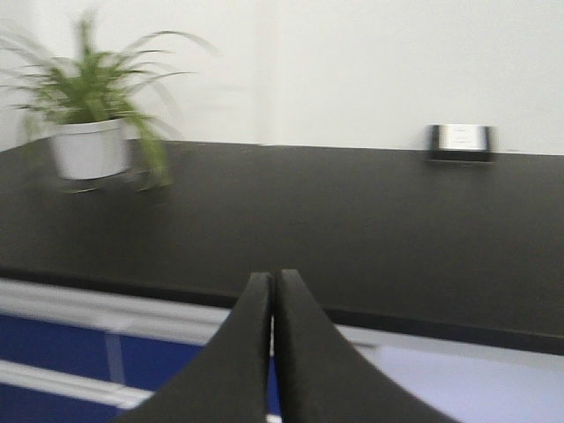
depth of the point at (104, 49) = 128.7 cm
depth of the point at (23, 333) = 72.9 cm
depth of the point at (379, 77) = 110.5 cm
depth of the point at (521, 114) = 105.0 cm
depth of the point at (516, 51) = 100.5 cm
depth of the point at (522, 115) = 105.0 cm
